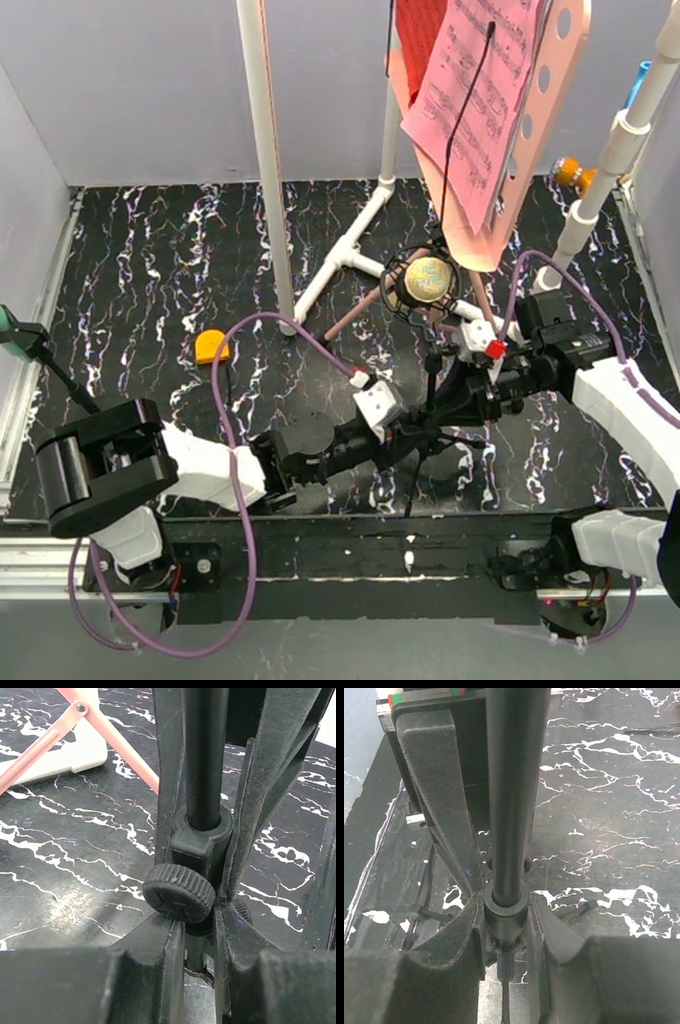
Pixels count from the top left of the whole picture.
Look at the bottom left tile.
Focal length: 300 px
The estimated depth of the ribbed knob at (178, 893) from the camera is 8.6 centimeters.
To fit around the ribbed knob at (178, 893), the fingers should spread 2.1 centimeters.
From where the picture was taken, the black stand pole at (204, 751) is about 7.2 centimeters away.
